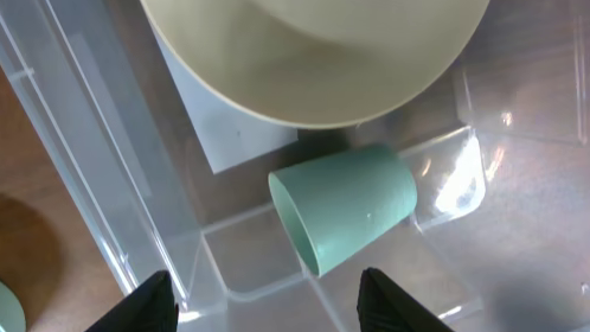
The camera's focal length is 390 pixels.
[request] For pixel (59,291) and pixel (558,106), whose distance to the camera is larger?
[reply] Pixel (558,106)
[request] What's the depth of pixel (184,63) in this frame? Say it as you would aloud.
[reply] Twenty centimetres
[request] Compare pixel (265,263) with pixel (196,18): which one is closer to the camera?
[reply] Pixel (196,18)
[request] Is it more than 70 centimetres from the camera to pixel (476,136)? (yes/no)
[reply] No
[request] Estimate the distance that separates pixel (59,291) and pixel (265,263). Say it as you would aloud.
[reply] Sixteen centimetres
[request] how about pixel (324,259), is it farther than 10 centimetres from the camera
(yes/no)
[reply] Yes
